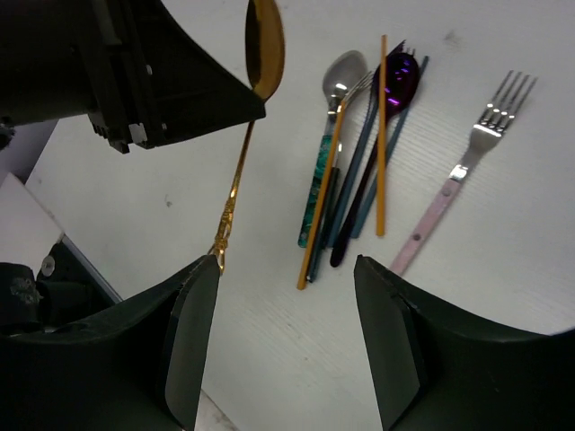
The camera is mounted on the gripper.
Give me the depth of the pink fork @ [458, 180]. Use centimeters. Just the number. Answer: 30.4
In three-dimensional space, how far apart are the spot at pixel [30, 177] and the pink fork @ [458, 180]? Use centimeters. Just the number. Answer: 62.5
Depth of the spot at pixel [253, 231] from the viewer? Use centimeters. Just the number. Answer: 38.3
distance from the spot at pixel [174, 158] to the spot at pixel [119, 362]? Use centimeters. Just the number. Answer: 40.8
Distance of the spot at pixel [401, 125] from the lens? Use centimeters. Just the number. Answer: 33.2
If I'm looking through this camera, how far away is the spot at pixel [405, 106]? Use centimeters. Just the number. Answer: 32.8
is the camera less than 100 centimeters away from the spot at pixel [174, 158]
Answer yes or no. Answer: yes
